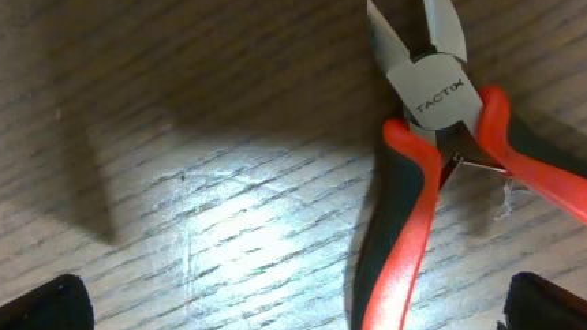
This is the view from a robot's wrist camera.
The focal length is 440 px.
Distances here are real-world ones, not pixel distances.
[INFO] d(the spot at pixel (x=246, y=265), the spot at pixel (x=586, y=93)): 8.7 centimeters.
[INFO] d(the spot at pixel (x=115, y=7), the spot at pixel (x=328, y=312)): 8.9 centimeters.
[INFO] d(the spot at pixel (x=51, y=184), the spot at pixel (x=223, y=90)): 4.8 centimeters.
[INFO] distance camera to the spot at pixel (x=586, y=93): 9.5 centimeters.
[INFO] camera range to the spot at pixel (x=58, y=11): 8.9 centimeters.
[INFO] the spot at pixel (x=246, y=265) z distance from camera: 11.2 centimeters.
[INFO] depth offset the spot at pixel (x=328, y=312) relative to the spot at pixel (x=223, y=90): 2.2 centimeters.
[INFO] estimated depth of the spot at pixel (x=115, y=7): 8.9 centimeters.
